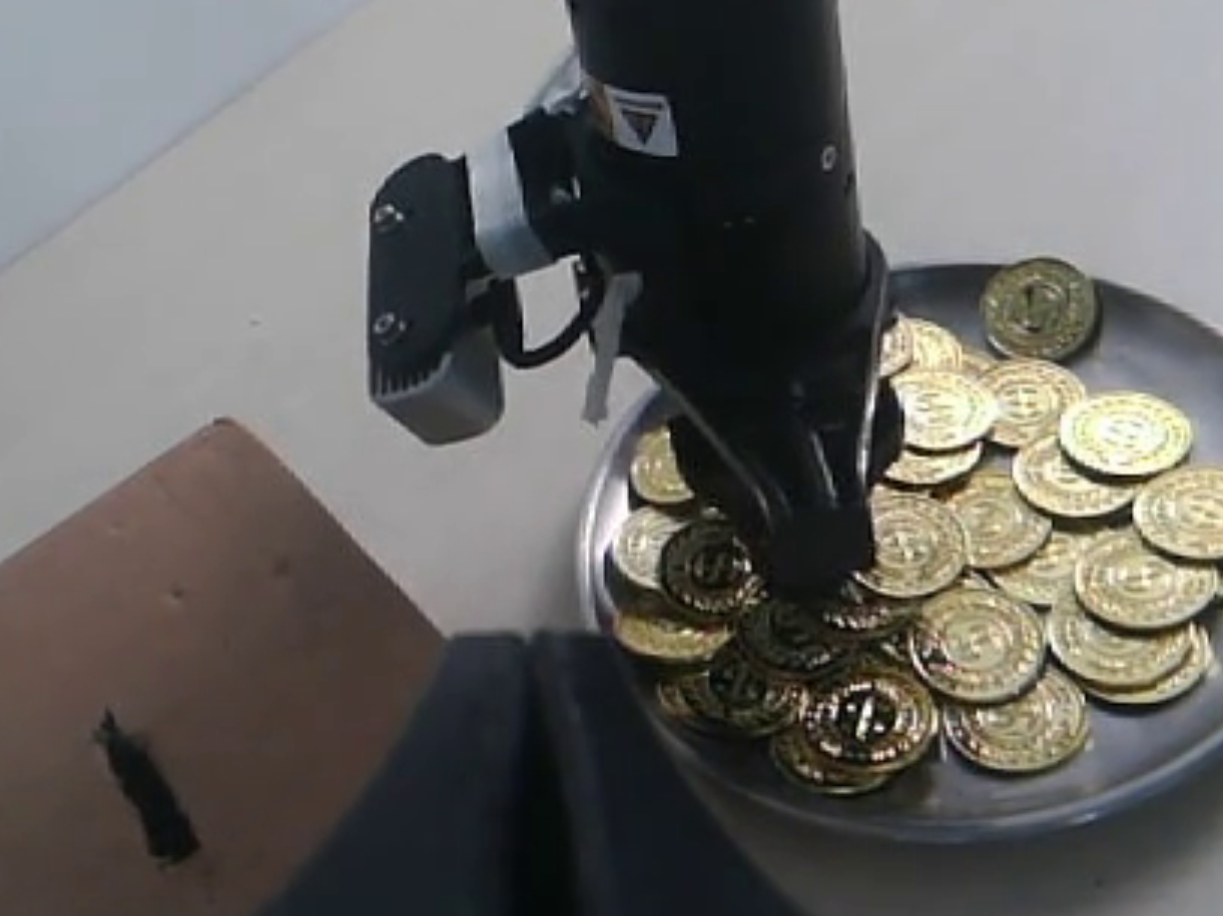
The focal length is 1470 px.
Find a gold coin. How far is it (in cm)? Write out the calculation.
Position in the image: (1044, 307)
Endpoints: (1041, 259), (1041, 358)
Size in the image = 358 - 259 = 99 px
Actual size ≈ 3.3 cm
Distance = focal length * actual size / size in the image = 1470 * 3.3 / 99 = 49.0 cm
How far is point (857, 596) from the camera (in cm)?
40.7
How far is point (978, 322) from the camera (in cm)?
47.1
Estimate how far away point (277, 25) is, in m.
0.75
